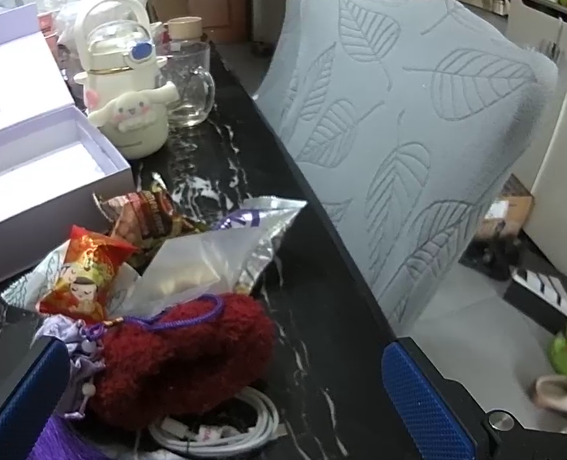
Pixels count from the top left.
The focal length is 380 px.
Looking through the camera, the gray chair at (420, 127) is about 393mm away.
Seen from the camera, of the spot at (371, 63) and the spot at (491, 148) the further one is the spot at (371, 63).
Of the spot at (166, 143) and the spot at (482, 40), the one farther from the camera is the spot at (166, 143).
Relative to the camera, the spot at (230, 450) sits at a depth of 182mm.
